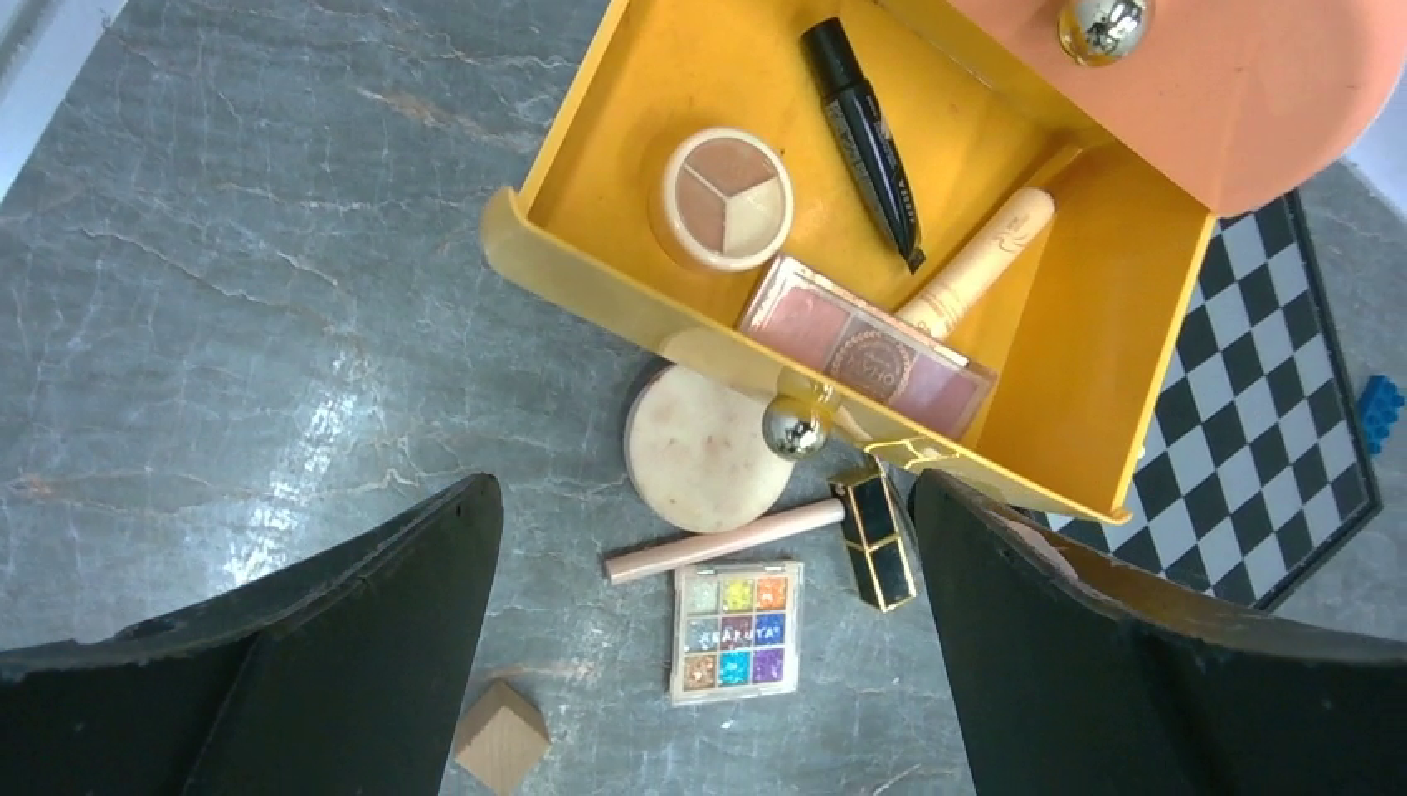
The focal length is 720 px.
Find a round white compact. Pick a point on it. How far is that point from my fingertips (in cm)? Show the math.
Where the fingertips would meet: at (705, 490), depth ≈ 14.9 cm
Round white compact: at (705, 471), depth ≈ 35.5 cm
Forward = object depth - fingertip depth = 35.5 - 14.9 = 20.6 cm
Right of the fingertips ≈ -0.2 cm
Down from the fingertips ≈ 1.7 cm
Straight-line distance = sqrt(forward^2 + right^2 + down^2) = sqrt(20.6^2 + (-0.2)^2 + 1.7^2) = 20.7 cm
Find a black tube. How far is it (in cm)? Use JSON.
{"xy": [847, 95], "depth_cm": 26.1}
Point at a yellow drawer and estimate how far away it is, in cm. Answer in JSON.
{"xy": [696, 65], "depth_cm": 25.7}
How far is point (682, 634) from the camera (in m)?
0.36
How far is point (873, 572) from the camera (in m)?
0.38
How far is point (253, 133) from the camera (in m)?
0.29
